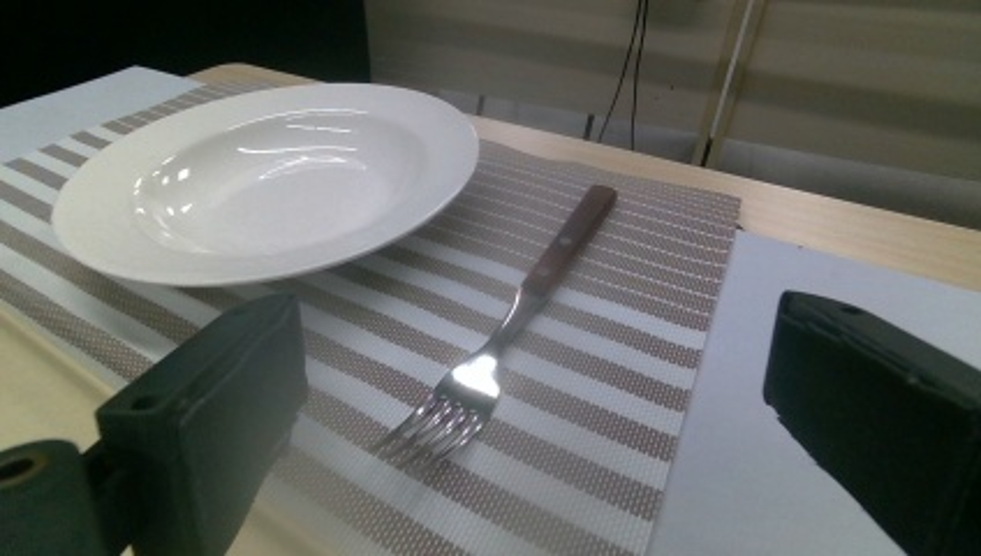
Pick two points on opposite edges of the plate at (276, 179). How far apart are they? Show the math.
Actual size ≈ 20.1 cm
Edge pixels: (53, 215), (477, 155)
Size in the image = √((477 − 53)² + (215 − 155)²) = 428 px
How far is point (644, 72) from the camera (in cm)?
131.8
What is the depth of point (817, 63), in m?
1.148
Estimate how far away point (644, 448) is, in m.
0.175
